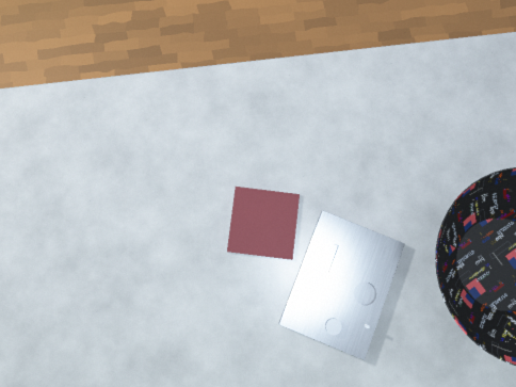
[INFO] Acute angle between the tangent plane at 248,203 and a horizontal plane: 0 deg
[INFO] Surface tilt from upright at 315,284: 90 deg
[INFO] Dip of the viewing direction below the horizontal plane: 84 deg
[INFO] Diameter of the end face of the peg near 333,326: 2.1 cm
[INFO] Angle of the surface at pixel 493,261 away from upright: 90 deg
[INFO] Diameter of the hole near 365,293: 3.1 cm
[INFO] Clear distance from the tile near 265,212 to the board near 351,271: 1.3 cm
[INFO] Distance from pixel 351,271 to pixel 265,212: 14.3 cm
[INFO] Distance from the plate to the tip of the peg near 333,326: 0.8 cm
